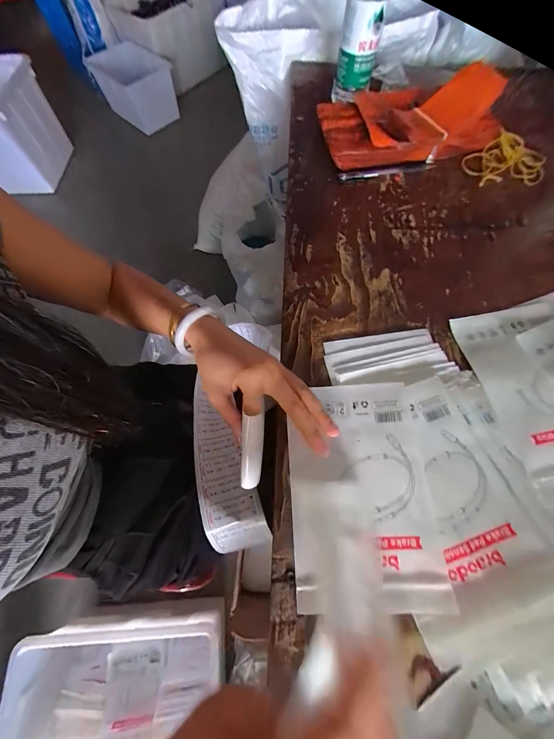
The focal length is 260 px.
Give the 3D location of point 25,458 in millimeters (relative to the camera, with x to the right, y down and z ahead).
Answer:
(-186, 66, 194)

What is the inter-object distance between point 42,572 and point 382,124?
74.0 cm

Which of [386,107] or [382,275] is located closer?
[382,275]

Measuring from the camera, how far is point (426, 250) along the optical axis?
0.368m

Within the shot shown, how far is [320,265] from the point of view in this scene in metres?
0.367

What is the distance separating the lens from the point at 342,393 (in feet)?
0.957

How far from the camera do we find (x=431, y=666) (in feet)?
0.708

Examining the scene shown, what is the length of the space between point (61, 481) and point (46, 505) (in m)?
0.019

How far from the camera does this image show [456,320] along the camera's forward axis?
32.3 cm

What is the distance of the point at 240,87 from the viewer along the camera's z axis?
0.580m

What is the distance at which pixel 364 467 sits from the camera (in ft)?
0.855

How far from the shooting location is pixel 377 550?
0.238m

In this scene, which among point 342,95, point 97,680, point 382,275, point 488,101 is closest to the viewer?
point 382,275

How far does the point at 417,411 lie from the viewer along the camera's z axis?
11.04 inches

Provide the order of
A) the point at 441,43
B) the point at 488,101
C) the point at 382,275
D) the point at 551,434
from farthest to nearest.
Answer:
1. the point at 441,43
2. the point at 488,101
3. the point at 382,275
4. the point at 551,434

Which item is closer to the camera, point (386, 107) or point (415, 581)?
point (415, 581)

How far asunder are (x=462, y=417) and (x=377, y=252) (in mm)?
241

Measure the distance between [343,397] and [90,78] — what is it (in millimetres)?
2618

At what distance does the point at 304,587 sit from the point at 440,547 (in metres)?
0.126

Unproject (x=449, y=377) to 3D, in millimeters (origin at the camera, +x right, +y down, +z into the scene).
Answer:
(196, 9, 298)

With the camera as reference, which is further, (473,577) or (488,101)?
(488,101)

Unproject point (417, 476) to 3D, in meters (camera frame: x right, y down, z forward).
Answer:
(0.137, 0.104, 0.257)

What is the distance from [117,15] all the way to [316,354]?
8.122 ft
